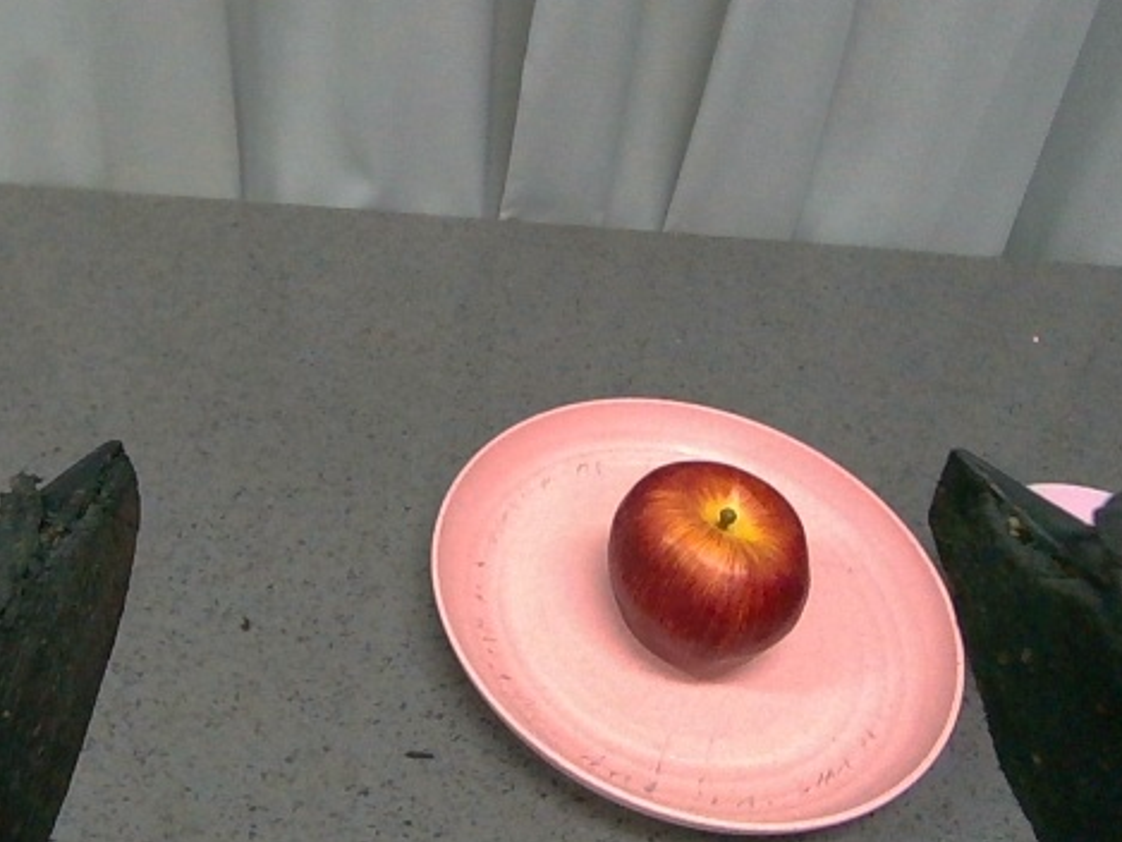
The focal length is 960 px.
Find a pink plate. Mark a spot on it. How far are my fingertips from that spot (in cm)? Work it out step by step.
Where the fingertips would meet: pixel (535, 477), depth ≈ 10.2 cm
Pink plate: pixel (831, 721), depth ≈ 38.3 cm
Ahead = object depth - fingertip depth = 38.3 - 10.2 = 28.1 cm
Right of the fingertips ≈ 14.8 cm
Down from the fingertips ≈ 15.0 cm
Distance = √(ahead² + right² + down²) = √(28.1² + 14.8² + 15.0²) = 35.1 cm
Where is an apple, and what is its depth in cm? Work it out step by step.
Location: (709, 546)
Opposite edges: (660, 466), (755, 654)
Apparent span = √((755 - 660)² + (654 - 466)²) = 211 px
Real span ≈ 8.0 cm
Distance from the camera = focal length × real span / apparent span = 960 × 8.0 / 211 = 36.4 cm
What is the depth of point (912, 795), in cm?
36.9
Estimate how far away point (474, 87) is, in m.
0.681
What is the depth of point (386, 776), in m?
0.360
